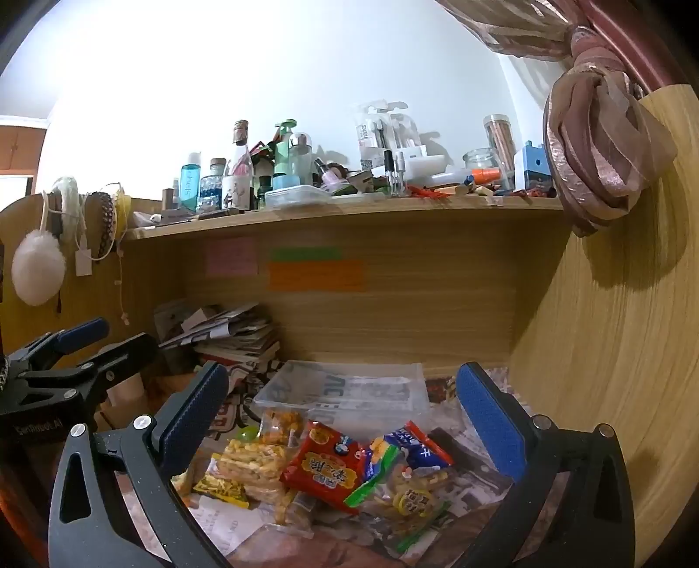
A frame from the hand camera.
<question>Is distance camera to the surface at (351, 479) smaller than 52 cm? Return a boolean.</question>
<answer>true</answer>
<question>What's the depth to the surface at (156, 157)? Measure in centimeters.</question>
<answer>~61.4 cm</answer>
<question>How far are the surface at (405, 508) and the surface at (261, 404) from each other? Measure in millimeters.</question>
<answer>~256 mm</answer>
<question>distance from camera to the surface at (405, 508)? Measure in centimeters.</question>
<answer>~18.2 cm</answer>
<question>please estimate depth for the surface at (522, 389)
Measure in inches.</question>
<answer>~16.0 in</answer>
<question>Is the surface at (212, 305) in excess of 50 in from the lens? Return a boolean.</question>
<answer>false</answer>
